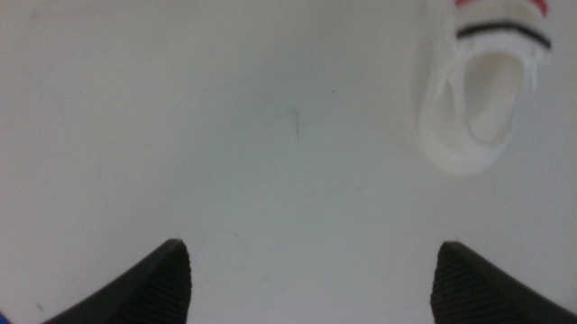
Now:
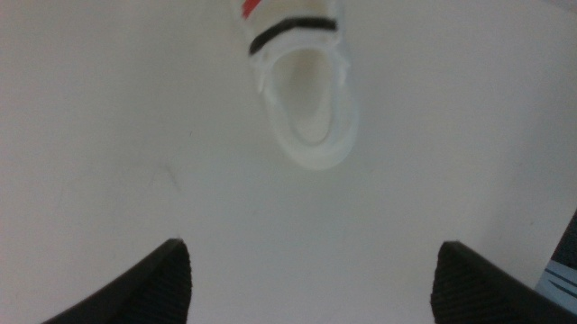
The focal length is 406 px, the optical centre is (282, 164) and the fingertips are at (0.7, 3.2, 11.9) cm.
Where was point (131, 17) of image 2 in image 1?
out of view
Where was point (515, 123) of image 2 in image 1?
out of view
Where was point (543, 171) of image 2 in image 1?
out of view
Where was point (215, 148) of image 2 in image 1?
[351, 114]
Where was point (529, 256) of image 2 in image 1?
out of view
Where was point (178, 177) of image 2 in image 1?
[302, 126]
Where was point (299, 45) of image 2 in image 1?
[509, 48]
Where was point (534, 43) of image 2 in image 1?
out of view
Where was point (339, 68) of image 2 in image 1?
[526, 86]
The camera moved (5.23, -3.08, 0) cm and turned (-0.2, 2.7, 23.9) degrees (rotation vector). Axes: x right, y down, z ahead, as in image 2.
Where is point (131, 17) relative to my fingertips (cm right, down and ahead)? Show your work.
Match in image 1: out of view, so can't triangulate
Depth by eye ≈ 23.0 cm
Right of the camera = (x - centre x) × depth / focal length = (131 - 282) × 23.0 / 406 = -8.6 cm
Down from the camera = (y - centre y) × depth / focal length = (17 - 164) × 23.0 / 406 = -8.3 cm
Offset = (right, down, depth) - fingertips = (-8.6, -8.3, 23.0) - (0.7, 3.2, 11.9) = (-9.3, -11.5, 11.1) cm
Is that point where the fingertips would close? no
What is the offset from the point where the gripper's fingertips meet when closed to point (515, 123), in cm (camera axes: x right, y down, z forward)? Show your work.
Match in image 1: out of view, so can't triangulate
Depth by eye ≈ 21.4 cm
Right of the camera = (x - centre x) × depth / focal length = (515 - 282) × 21.4 / 406 = 12.3 cm
Down from the camera = (y - centre y) × depth / focal length = (123 - 164) × 21.4 / 406 = -2.2 cm
Offset = (right, down, depth) - fingertips = (12.3, -2.2, 21.4) - (0.7, 3.2, 11.9) = (11.6, -5.4, 9.5) cm
Is that point where the fingertips would close? no
